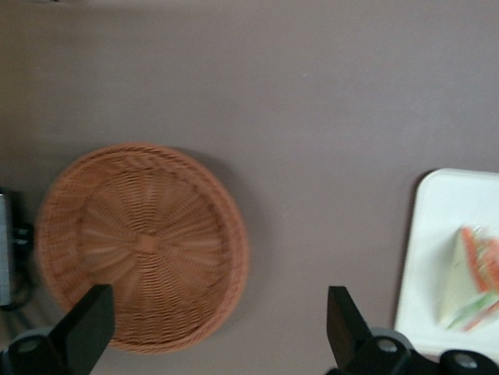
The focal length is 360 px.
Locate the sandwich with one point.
(x=481, y=281)
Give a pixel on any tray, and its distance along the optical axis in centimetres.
(x=435, y=253), 51 cm
